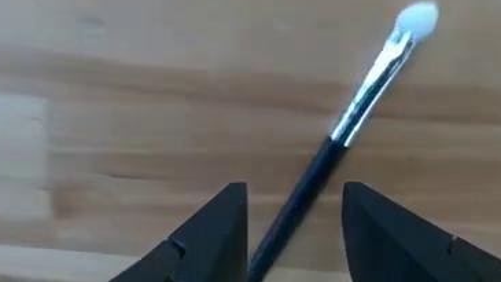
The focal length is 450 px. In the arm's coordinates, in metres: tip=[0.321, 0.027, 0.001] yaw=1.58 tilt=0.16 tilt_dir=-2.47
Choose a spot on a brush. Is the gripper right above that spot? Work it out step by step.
Brush: at (360, 116)
Spot straight below the gripper: (302, 183)
Gap right in the picture ≈ 0.013 m
Gap up in the picture ≈ 0.018 m
Picture right, in the arm's axes = (cos(yaw), sin(yaw)) = (cos(1.58), sin(1.58)) = (-0.009, 1.000)
Picture up, in the arm's axes = (-sin(yaw), cos(yaw)) = (-1.000, -0.009)
Move = gap right * picture right + gap up * picture up = 0.013 * (-0.009, 1.000) + 0.018 * (-1.000, -0.009) = (-0.018, 0.013) m
Target = tip + move = (0.321, 0.027) + (-0.018, 0.013) = (0.303, 0.040) m
Length of the move = sqrt((-0.018)^2 + 0.013^2) = 0.022 m
Lined up (within 0.02 m)? 0.022 >= 0.02, so no
